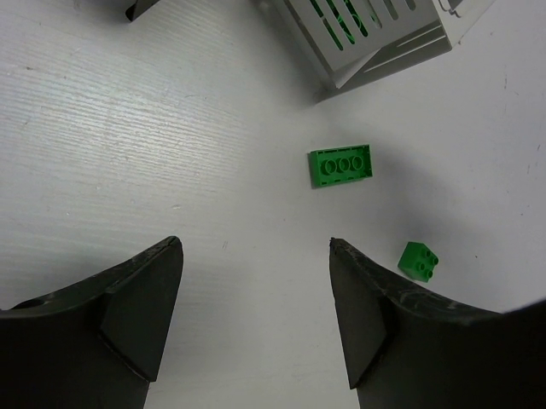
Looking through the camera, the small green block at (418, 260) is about 0.351 m away.
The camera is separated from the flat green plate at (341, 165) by 0.312 m.
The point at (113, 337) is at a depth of 0.084 m.
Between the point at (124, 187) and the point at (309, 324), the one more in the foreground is the point at (124, 187).
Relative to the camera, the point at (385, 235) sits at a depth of 0.351 m.
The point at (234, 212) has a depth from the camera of 0.269 m.
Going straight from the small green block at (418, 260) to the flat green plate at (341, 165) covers 0.136 m.
